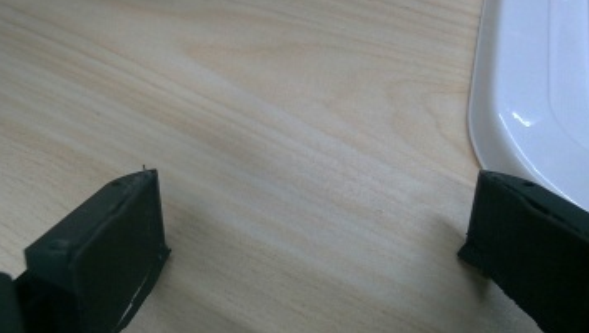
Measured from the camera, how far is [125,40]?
5.33 inches

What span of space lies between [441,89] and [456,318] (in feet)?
0.247

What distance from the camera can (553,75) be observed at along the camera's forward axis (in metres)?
0.118

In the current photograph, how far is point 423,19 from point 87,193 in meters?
0.137

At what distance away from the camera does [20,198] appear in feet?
0.342

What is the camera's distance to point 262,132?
0.385 ft

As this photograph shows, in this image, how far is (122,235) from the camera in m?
0.064

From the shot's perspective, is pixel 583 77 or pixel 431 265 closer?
pixel 431 265

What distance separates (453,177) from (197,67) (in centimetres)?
9.4

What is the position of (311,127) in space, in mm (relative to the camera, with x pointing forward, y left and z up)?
(119, -6, 13)

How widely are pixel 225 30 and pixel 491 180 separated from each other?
0.107 metres

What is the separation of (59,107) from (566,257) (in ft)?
0.472

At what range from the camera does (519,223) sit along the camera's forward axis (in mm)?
74

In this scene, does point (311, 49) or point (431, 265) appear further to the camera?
point (311, 49)

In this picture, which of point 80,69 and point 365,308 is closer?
point 365,308

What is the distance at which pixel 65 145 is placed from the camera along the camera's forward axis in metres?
0.113

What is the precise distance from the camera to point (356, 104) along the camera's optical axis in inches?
4.87

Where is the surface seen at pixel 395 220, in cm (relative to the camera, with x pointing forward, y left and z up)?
(10.4, -2.9, -1.5)

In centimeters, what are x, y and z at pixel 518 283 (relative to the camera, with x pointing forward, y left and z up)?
(7.5, -4.6, -2.4)

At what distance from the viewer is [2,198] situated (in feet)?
0.342

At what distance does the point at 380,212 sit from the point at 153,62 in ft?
0.313
